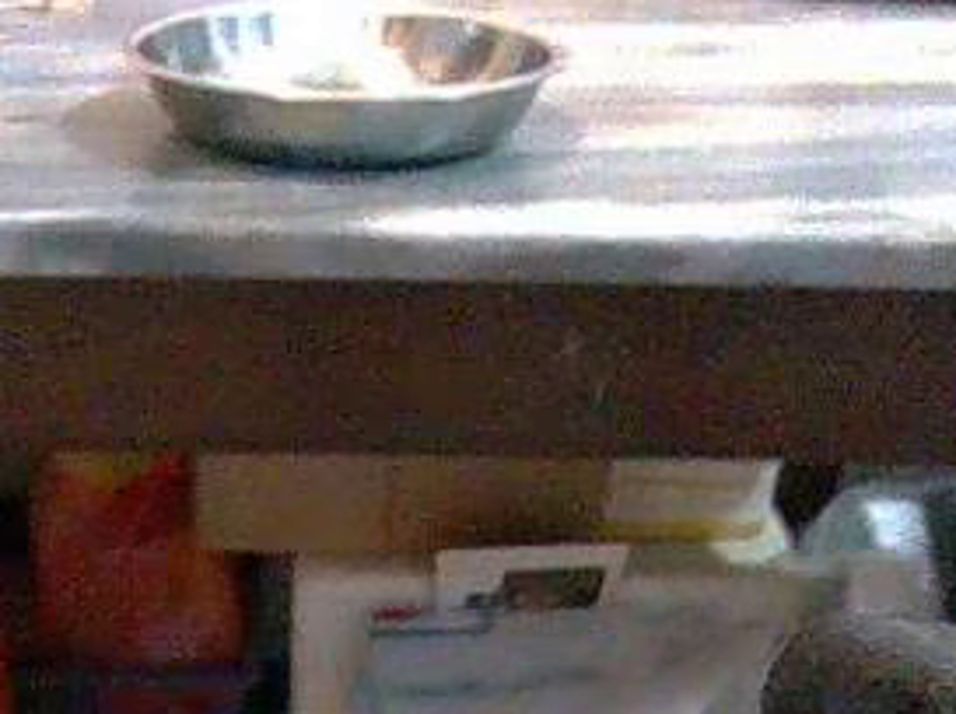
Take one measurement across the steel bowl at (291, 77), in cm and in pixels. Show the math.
Physical span ~ 14.7 cm
Endpoints: (136, 62), (529, 102)
Span in the image = sqrt((529 - 136)**2 + (102 - 62)**2) = 395 px
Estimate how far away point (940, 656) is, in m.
0.089
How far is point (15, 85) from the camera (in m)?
0.596
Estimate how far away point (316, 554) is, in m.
1.079
